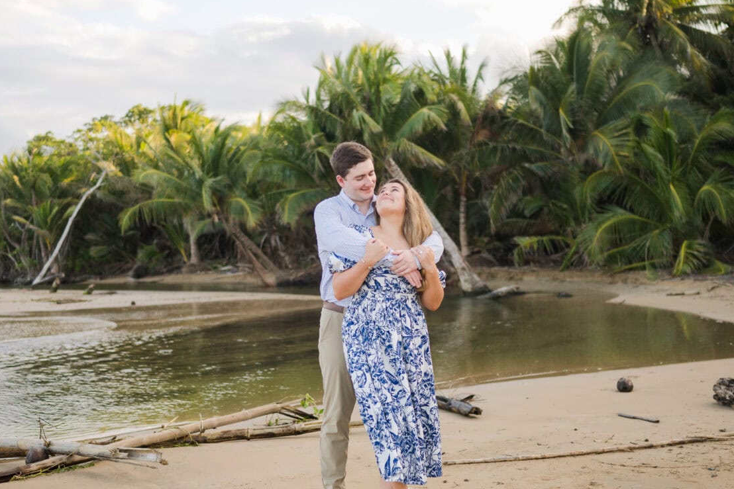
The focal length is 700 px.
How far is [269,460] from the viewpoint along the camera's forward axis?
4681 mm

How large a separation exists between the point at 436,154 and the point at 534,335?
1334 cm

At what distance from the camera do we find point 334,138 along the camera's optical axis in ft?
74.1

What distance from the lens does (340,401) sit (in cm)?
331

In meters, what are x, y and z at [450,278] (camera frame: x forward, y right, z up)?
(22.87, 2.70, -1.10)

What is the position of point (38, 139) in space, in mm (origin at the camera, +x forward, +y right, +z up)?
(39822, -19039, 6058)

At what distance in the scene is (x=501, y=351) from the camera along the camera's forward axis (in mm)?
9963

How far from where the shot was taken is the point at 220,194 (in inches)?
1050

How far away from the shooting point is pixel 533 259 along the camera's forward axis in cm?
2310

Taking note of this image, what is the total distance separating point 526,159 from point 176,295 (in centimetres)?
1196

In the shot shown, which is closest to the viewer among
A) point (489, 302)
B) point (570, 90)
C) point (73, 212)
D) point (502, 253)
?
point (489, 302)

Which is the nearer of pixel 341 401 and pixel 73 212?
pixel 341 401

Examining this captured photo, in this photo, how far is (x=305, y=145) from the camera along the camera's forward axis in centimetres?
2246

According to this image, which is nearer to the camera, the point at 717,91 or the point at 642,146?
the point at 642,146

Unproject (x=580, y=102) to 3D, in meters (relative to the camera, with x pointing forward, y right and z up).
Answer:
(20.87, 6.25, 4.16)

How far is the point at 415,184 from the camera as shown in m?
23.7

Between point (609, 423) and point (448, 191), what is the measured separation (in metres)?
20.5

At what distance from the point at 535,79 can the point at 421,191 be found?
511 cm

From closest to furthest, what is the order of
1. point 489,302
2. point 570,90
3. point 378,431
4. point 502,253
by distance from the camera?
point 378,431 → point 489,302 → point 570,90 → point 502,253

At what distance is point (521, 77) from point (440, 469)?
2078 centimetres

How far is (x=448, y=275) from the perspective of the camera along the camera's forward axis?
23.4 meters

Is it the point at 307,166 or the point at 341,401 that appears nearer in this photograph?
the point at 341,401

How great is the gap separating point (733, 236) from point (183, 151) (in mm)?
19435
